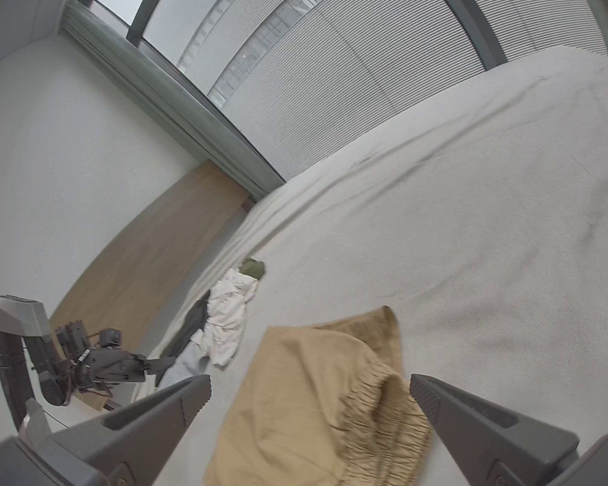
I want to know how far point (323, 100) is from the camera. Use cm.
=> about 106.3 cm
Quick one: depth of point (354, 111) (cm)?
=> about 104.7 cm
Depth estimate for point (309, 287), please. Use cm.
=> about 37.0 cm
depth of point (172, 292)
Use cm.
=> about 94.8 cm
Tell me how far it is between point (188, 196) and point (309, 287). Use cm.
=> about 113.9 cm
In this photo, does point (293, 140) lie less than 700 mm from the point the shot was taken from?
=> no
